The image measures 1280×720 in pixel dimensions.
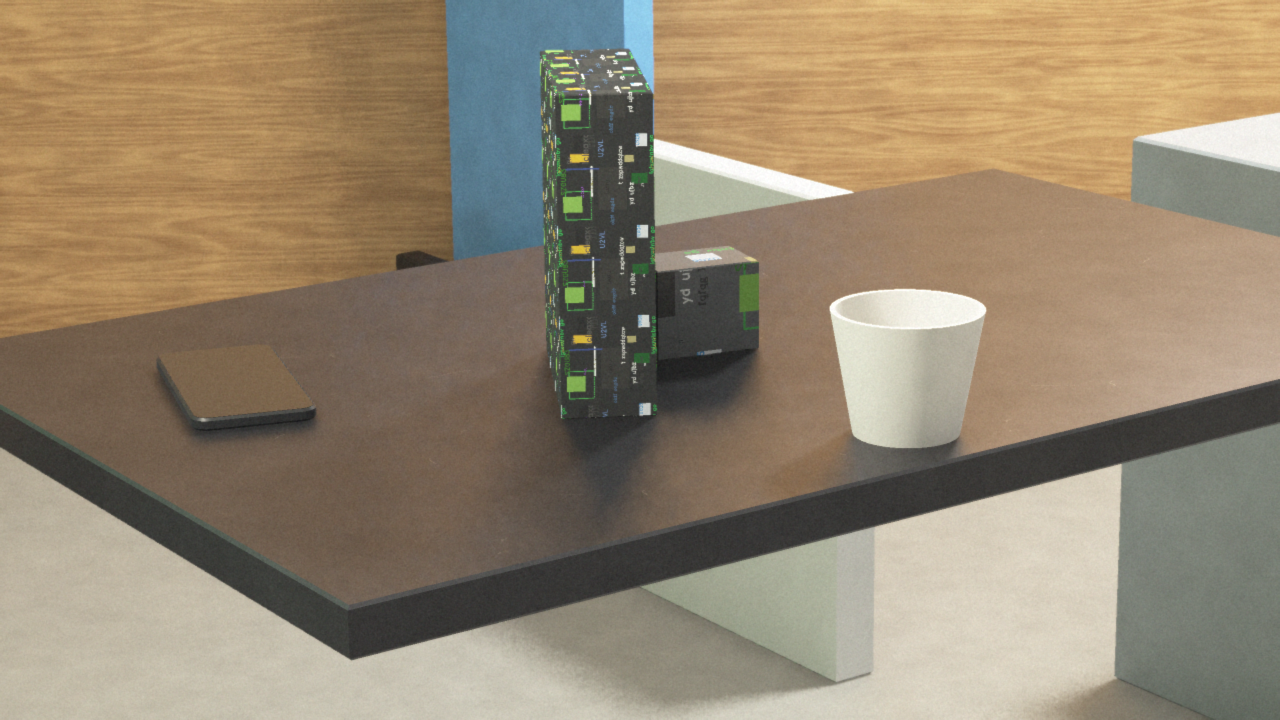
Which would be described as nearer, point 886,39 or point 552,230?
point 552,230

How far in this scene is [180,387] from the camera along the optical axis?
178.0 centimetres

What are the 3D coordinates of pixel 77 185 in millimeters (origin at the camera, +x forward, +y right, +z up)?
(4729, -939, 291)

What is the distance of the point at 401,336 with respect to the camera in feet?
6.308

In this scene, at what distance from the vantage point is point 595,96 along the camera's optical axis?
167.9 centimetres

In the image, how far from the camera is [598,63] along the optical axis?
1.781m

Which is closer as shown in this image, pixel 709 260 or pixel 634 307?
pixel 634 307

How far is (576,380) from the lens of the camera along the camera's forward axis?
172.5cm

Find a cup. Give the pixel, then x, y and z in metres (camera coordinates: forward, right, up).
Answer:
[907,365], at (1.643, 0.155, -0.003)

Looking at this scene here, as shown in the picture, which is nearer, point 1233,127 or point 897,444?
point 897,444

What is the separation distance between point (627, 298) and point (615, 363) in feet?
0.136

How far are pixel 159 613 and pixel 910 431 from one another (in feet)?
7.219

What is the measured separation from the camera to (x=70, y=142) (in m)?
4.709

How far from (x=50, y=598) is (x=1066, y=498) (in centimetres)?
144.5

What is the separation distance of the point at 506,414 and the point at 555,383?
0.057 metres

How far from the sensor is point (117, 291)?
4780 mm

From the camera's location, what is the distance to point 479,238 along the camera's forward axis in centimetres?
467.0

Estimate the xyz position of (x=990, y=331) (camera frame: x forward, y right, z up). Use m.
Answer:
(1.916, 0.237, 0.019)
